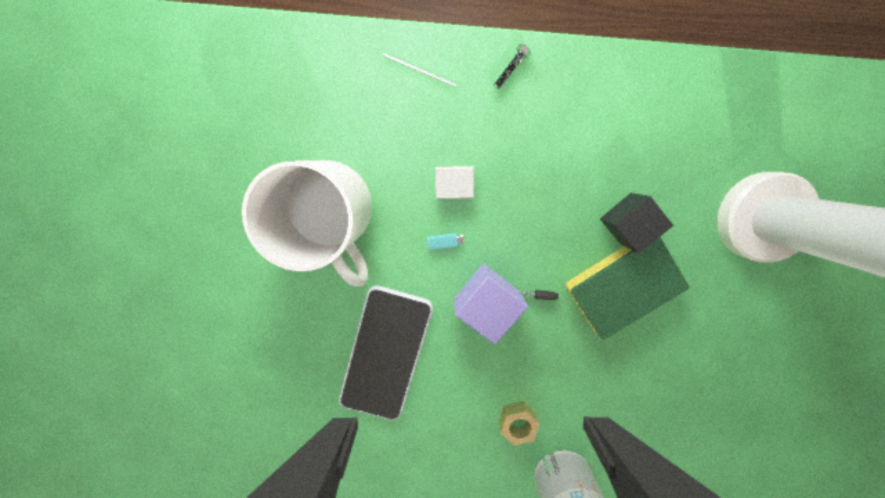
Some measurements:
- Self-check: in my camera frame, up or down to aim at the block at x=454, y=183?
a) down
b) up
- b) up
- Tell me the sideways offset of the sponge at x=627, y=287 relative to the end effector.
a) right: 17.7 centimetres
b) left: 17.7 centimetres
- a) right: 17.7 centimetres
- What distance is the phone from the robot's fingertips?
a) 32.1 centimetres
b) 61.8 centimetres
c) 119.2 centimetres
d) 16.7 centimetres
- a) 32.1 centimetres
- Do you need to move left to be aligned with pixel x=549, y=345?
a) Yes
b) No
- b) No
- What distance along the pointing axis separates the jaws from the mug?
a) 29.5 centimetres
b) 15.3 centimetres
- a) 29.5 centimetres
- If the end effector travels 20 centimetres straight along where it's pointed, does it stop short of the block at x=490, y=305?
a) No
b) Yes
- b) Yes
- In your own frame, how far and which ways do you need to move to touch the block at x=636, y=222?
a) right: 17.3 centimetres, up: 2.9 centimetres and forward: 25.4 centimetres
b) right: 17.3 centimetres, down: 2.9 centimetres and forward: 25.4 centimetres
c) left: 17.3 centimetres, up: 2.9 centimetres and forward: 25.4 centimetres
d) left: 17.3 centimetres, down: 2.9 centimetres and forward: 25.4 centimetres
- a) right: 17.3 centimetres, up: 2.9 centimetres and forward: 25.4 centimetres
